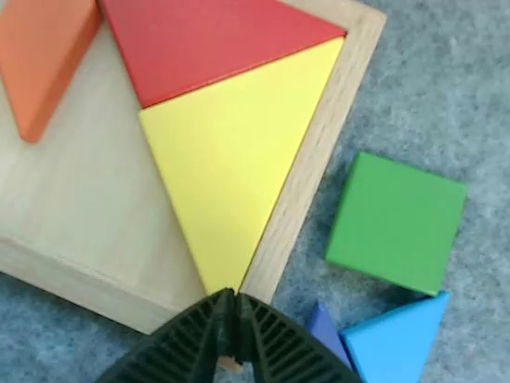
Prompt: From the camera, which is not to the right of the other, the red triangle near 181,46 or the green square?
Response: The red triangle.

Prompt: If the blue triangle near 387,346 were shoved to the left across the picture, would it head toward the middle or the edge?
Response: The middle.

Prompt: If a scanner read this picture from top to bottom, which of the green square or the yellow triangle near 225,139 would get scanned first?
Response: The yellow triangle.

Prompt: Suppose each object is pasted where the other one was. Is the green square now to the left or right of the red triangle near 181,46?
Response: Left.

